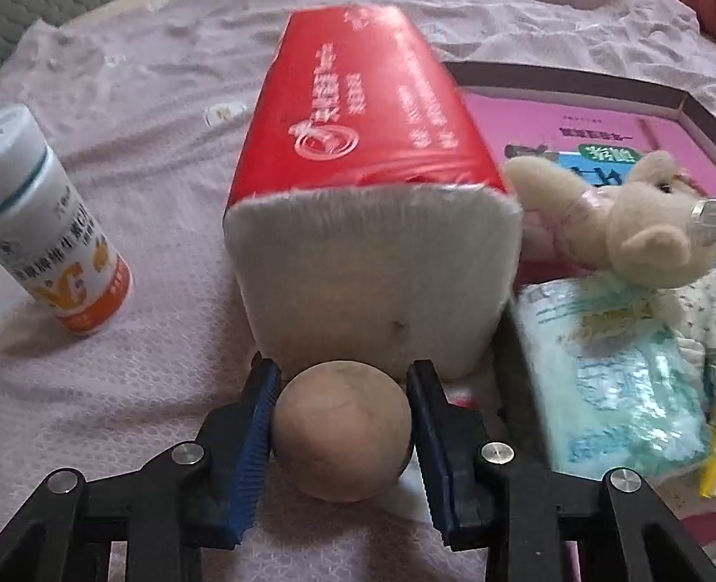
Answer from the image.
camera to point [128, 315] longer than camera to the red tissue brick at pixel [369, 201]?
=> yes
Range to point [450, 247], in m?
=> ~0.105 metres
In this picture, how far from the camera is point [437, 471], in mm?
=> ~81 millimetres
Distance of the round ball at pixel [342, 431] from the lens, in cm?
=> ~9.8 centimetres
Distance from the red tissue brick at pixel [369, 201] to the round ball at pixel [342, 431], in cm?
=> ~5.4 centimetres
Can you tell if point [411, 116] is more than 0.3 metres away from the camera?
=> no
